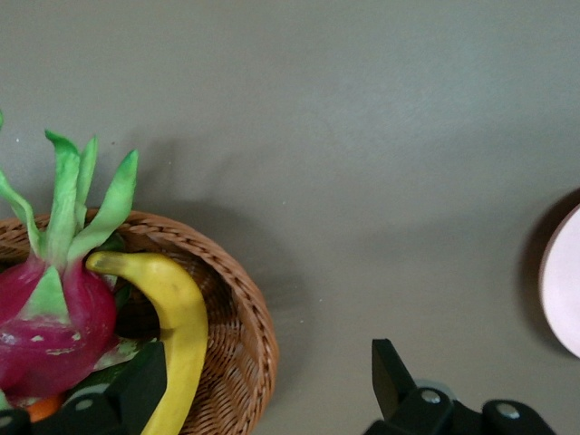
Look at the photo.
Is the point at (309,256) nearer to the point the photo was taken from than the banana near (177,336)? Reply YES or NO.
NO
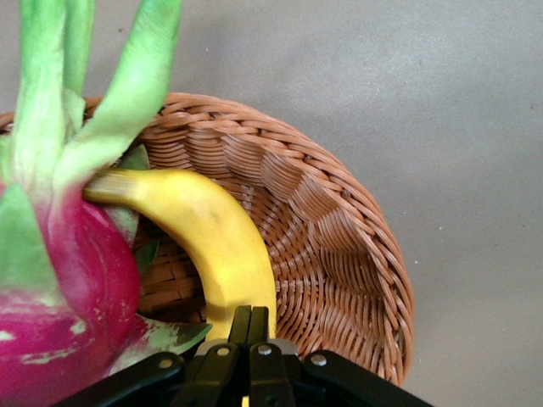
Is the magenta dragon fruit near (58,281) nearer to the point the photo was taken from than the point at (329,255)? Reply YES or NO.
YES
